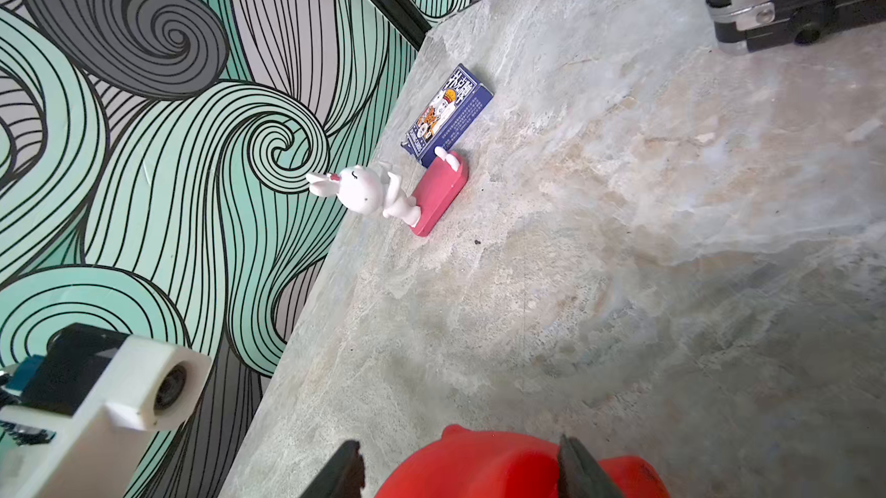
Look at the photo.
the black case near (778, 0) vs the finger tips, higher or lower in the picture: higher
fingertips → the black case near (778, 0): 22 centimetres
